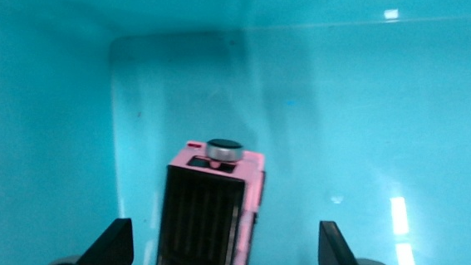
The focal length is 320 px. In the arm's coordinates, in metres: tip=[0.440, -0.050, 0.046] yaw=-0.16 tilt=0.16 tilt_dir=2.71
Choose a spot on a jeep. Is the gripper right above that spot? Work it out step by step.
Jeep: at (210, 238)
Where the gripper would land: (228, 227)
Offset right in the image: about -0.004 m
Offset up in the image: about 0.004 m
Image right, in the arm's axes = (cos(yaw), sin(yaw)) = (cos(-0.16), sin(-0.16)) = (0.987, -0.159)
Image up, in the arm's axes = (-sin(yaw), cos(yaw)) = (0.159, 0.987)
Move = offset right * image right + offset up * image up = -0.004 * (0.987, -0.159) + 0.004 * (0.159, 0.987) = (-0.003, 0.005) m
New position = tip + move = (0.440, -0.050) + (-0.003, 0.005) = (0.437, -0.045) m
Distance to move = sqrt((-0.003)^2 + 0.005^2) = 0.006 m
Lined up (within 0.02 m)? 0.006 < 0.02, so yes
